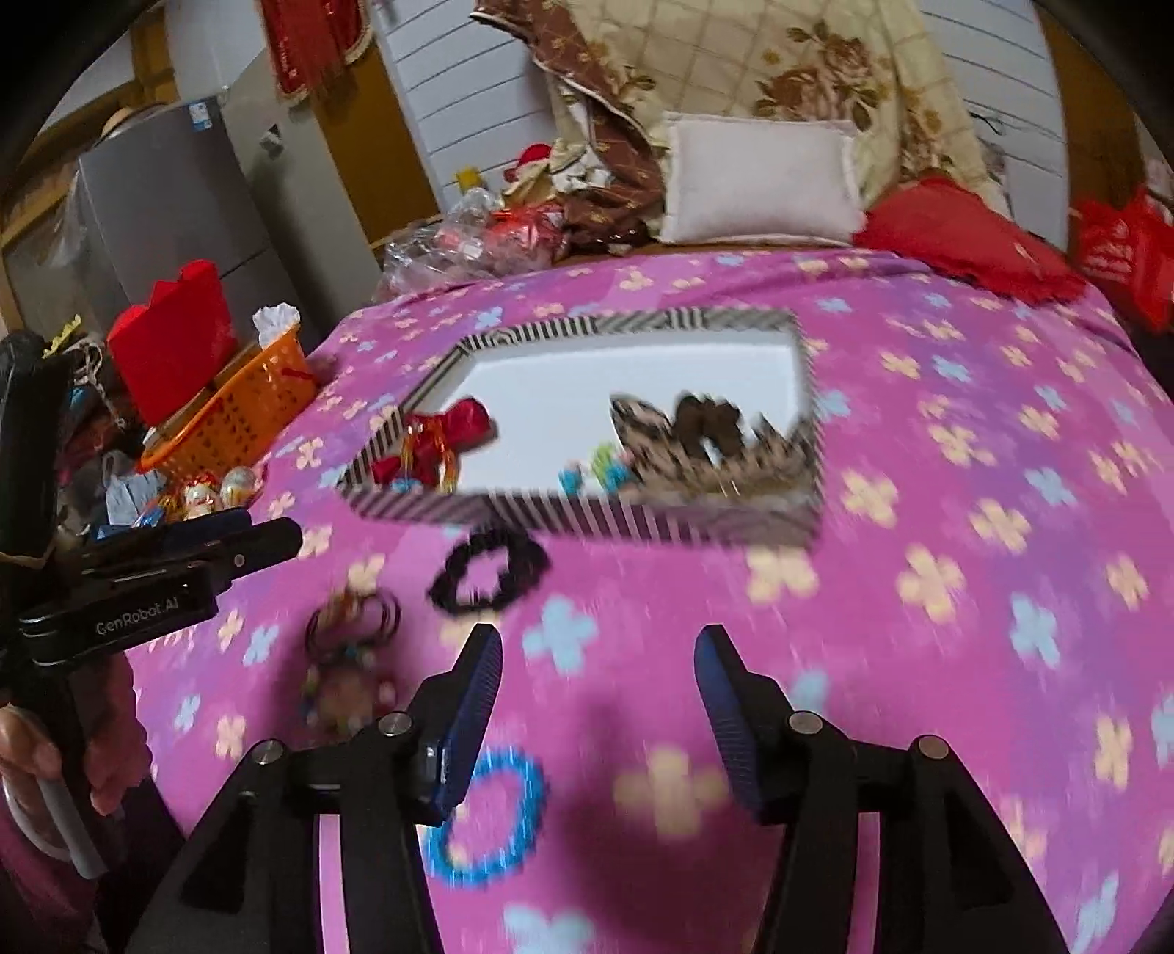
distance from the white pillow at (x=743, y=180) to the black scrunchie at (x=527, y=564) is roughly 863 millimetres
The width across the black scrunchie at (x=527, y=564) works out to 63 millimetres.
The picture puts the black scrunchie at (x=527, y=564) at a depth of 240 millimetres.
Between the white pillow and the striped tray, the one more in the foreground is the striped tray.
